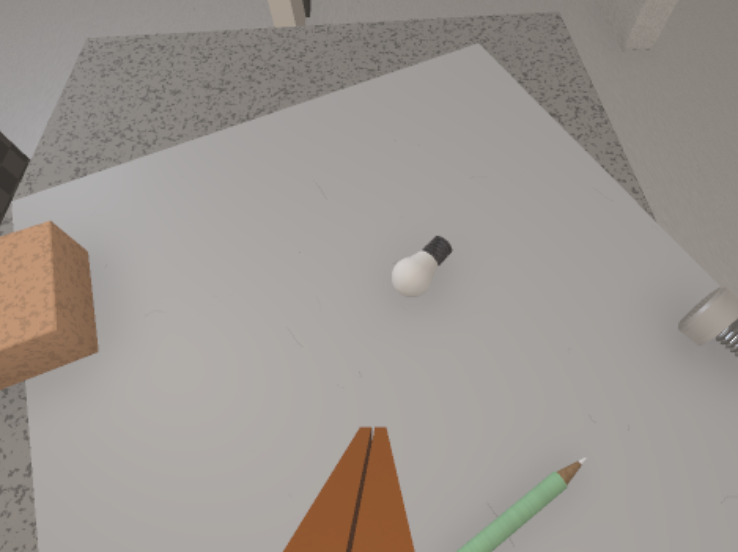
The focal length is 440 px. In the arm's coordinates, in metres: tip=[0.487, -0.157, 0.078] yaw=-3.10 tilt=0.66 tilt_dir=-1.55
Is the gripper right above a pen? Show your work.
Pen: at (518, 513)
Where the gripper would land, going straight down: (390, 485)
Error right in the picture ≈ 0.069 m
Error up in the picture ≈ -0.013 m
Picture right, in the arm's axes = (cos(yaw), sin(yaw)) = (cos(-3.10), sin(-3.10)) = (-0.999, -0.042)
Picture up, in the arm's axes = (-sin(yaw), cos(yaw)) = (0.042, -0.999)
Move = error right × picture right + error up × picture up = 0.069 × (-0.999, -0.042) + (-0.013) × (0.042, -0.999) = (-0.069, 0.010) m
New position = tip + move = (0.487, -0.157) + (-0.069, 0.010) = (0.418, -0.147) m
Distance to move = √((-0.069)² + 0.010²) = 0.070 m
Lined up (within 0.02 m)? 0.070 ≥ 0.02, so no
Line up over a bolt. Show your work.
Bolt: at (735, 334)
Where the gripper would land, going straight down: (390, 485)
Error right in the picture ≈ 0.209 m
Error up in the picture ≈ 0.080 m
Picture right, in the arm's axes = (cos(yaw), sin(yaw)) = (cos(-3.10), sin(-3.10)) = (-0.999, -0.042)
Picture up, in the arm's axes = (-sin(yaw), cos(yaw)) = (0.042, -0.999)
Move = error right × picture right + error up × picture up = 0.209 × (-0.999, -0.042) + 0.080 × (0.042, -0.999) = (-0.205, -0.089) m
New position = tip + move = (0.487, -0.157) + (-0.205, -0.089) = (0.282, -0.246) m
Distance to move = √((-0.205)² + (-0.089)²) = 0.223 m
Already lined up (within 0.02 m)? 0.223 ≥ 0.02, so no
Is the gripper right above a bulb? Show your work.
Bulb: at (420, 268)
Where the gripper would land, going straight down: (390, 485)
Error right in the picture ≈ 0.019 m
Error up in the picture ≈ 0.125 m
Picture right, in the arm's axes = (cos(yaw), sin(yaw)) = (cos(-3.10), sin(-3.10)) = (-0.999, -0.042)
Picture up, in the arm's axes = (-sin(yaw), cos(yaw)) = (0.042, -0.999)
Move = error right × picture right + error up × picture up = 0.019 × (-0.999, -0.042) + 0.125 × (0.042, -0.999) = (-0.014, -0.126) m
New position = tip + move = (0.487, -0.157) + (-0.014, -0.126) = (0.473, -0.283) m
Distance to move = √((-0.014)² + (-0.126)²) = 0.127 m
Lined up (within 0.02 m)? 0.127 ≥ 0.02, so no
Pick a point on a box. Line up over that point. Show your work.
Box: at (43, 302)
Where the gripper would land, going straight down: (390, 485)
Error right in the picture ≈ -0.205 m
Error up in the picture ≈ 0.094 m
Picture right, in the arm's axes = (cos(yaw), sin(yaw)) = (cos(-3.10), sin(-3.10)) = (-0.999, -0.042)
Picture up, in the arm's axes = (-sin(yaw), cos(yaw)) = (0.042, -0.999)
Move = error right × picture right + error up × picture up = -0.205 × (-0.999, -0.042) + 0.094 × (0.042, -0.999) = (0.209, -0.085) m
New position = tip + move = (0.487, -0.157) + (0.209, -0.085) = (0.696, -0.242) m
Distance to move = √(0.209² + (-0.085)²) = 0.226 m
Already lined up (within 0.02 m)? 0.226 ≥ 0.02, so no
